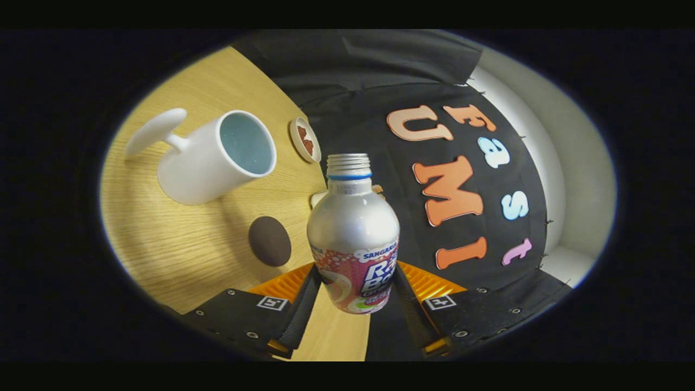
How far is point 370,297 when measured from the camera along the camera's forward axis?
0.121 meters

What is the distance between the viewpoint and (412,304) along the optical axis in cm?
8.1

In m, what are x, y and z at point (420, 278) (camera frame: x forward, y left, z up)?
(0.106, -0.046, -0.060)

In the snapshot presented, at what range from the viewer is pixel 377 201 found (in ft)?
0.357

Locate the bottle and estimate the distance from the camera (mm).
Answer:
(353, 228), 98 mm

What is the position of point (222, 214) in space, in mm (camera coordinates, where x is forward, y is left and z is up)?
(151, 139, -15)

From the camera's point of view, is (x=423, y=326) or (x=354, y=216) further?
(x=354, y=216)

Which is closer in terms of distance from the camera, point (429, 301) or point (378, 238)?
point (429, 301)

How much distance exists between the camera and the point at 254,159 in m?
0.132

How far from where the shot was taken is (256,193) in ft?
0.736

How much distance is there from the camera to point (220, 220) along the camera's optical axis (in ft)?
0.476

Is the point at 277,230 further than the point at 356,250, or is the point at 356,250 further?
the point at 277,230

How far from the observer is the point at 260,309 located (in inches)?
2.47

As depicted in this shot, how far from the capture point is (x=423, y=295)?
86 mm

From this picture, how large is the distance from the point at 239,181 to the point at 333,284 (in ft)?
0.358

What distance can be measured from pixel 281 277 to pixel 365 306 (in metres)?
0.074

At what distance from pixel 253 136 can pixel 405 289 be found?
0.585 feet

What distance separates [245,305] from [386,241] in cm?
9.1
